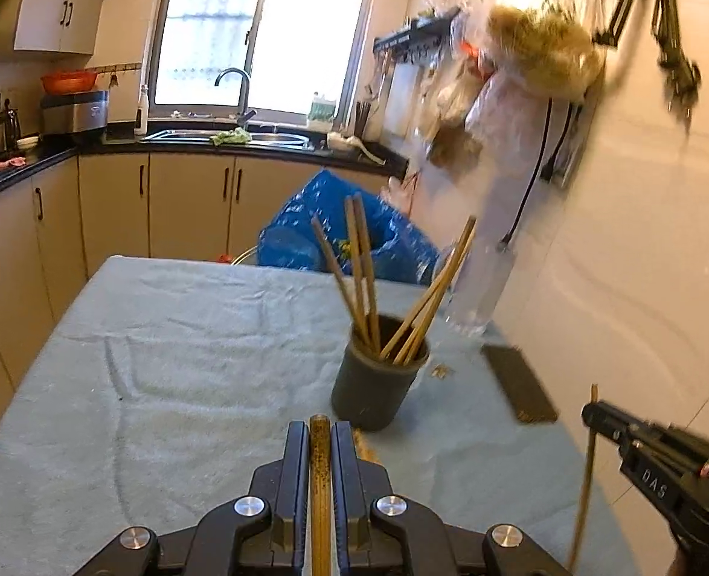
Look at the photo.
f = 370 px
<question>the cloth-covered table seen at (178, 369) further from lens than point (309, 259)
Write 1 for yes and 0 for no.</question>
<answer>0</answer>
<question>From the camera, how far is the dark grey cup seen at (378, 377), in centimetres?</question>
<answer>33.6 centimetres</answer>
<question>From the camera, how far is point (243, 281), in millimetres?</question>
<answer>578 millimetres</answer>
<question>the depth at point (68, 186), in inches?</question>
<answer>46.4 inches</answer>
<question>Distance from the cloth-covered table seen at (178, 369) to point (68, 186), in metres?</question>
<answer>1.379 metres</answer>
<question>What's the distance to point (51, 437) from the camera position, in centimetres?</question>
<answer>24.4 centimetres</answer>
